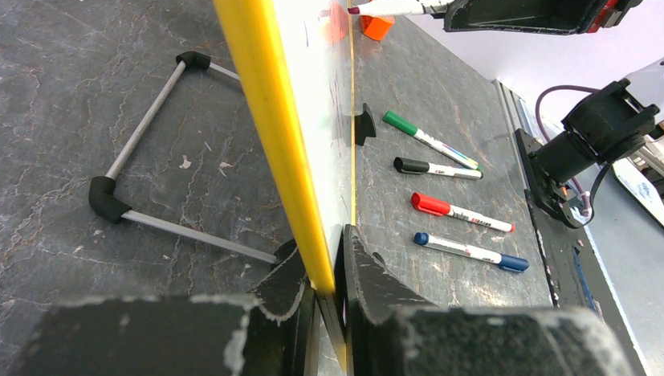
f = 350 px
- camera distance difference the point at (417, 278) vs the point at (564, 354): 234 millimeters
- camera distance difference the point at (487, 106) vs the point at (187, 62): 352 millimeters
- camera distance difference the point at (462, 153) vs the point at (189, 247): 250 millimeters
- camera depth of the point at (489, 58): 736 millimeters
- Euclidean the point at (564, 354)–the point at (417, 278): 245 millimeters
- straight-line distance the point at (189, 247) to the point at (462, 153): 355 millimeters
